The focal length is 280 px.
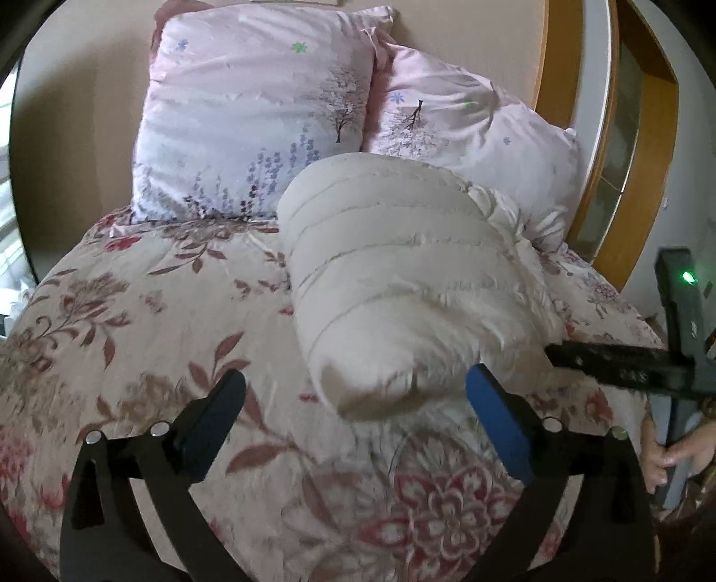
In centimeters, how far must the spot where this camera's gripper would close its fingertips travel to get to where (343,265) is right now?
6.6

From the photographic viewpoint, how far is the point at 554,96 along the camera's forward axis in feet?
1.556

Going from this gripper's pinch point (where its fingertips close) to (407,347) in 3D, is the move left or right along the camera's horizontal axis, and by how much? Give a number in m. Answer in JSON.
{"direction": "right", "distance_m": 0.024}

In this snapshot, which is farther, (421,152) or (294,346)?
(421,152)

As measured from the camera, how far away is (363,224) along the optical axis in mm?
197

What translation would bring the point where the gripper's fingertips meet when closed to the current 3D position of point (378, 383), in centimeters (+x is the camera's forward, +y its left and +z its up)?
(-0.7, -1.1, -0.9)

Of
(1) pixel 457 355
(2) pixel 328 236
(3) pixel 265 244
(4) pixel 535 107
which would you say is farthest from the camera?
(4) pixel 535 107

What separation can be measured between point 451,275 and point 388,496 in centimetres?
15.0

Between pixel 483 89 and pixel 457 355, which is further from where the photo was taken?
pixel 483 89

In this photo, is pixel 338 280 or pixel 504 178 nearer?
pixel 338 280

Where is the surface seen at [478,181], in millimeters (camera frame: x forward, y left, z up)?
(437, -221, 196)

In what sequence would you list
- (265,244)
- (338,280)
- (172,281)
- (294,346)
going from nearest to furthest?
(338,280), (294,346), (172,281), (265,244)

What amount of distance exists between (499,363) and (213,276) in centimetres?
29.6

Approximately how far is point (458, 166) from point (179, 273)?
18.12 inches

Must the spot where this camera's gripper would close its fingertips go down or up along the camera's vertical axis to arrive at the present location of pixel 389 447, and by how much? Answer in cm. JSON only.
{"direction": "down", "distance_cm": 7.7}

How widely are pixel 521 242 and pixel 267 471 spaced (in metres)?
0.315

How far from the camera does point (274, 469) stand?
14.4cm

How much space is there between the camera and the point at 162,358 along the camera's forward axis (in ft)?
0.626

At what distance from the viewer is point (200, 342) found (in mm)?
215

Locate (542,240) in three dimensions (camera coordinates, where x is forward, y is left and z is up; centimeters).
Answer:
(53.8, -44.0, 11.7)

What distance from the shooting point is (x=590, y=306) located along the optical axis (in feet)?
1.145

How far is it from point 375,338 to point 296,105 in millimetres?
363

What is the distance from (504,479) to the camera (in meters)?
0.150

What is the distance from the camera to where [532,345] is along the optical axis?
149mm

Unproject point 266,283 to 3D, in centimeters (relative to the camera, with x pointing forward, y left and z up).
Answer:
(29.7, 10.1, 0.7)

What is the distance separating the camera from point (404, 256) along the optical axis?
17.3 centimetres

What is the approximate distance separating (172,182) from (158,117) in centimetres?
11.3
